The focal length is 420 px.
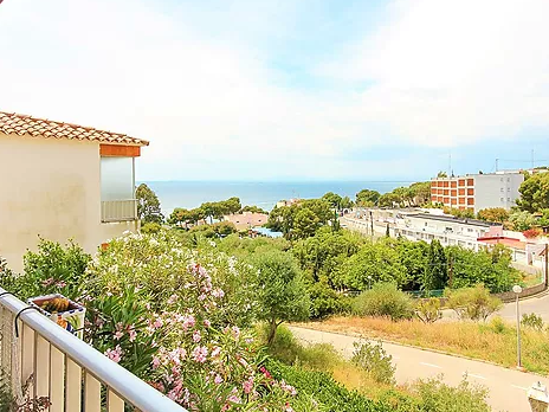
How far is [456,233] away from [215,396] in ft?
100

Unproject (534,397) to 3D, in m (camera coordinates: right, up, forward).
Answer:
(4.31, -3.16, 6.91)

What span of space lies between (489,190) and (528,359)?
121 feet

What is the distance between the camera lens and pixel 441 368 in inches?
423

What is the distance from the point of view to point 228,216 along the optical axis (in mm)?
40618

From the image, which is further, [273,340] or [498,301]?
[498,301]

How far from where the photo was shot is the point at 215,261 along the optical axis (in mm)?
5589

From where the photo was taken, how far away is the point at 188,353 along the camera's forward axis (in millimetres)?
3203

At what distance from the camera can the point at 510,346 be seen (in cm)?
1216

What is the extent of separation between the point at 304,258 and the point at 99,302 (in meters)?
20.3

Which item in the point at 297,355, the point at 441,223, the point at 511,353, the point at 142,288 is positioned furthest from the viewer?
the point at 441,223

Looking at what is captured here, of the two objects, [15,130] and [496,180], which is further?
[496,180]

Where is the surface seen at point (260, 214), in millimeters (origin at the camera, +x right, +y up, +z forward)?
(-1367, -877, 44488)

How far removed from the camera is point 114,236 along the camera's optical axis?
8.01 meters

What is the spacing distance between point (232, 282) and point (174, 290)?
1399mm

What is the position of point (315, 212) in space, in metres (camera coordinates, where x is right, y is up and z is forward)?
(3.26, -0.47, 32.78)

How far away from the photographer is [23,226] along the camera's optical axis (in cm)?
708

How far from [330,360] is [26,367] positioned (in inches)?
361

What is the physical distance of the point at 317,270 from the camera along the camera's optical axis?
22.1m

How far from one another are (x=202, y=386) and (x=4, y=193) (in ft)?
19.2

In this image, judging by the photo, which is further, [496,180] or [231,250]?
[496,180]

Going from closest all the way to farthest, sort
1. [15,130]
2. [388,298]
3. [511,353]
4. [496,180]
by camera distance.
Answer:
1. [15,130]
2. [511,353]
3. [388,298]
4. [496,180]

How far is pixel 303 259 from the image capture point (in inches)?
877
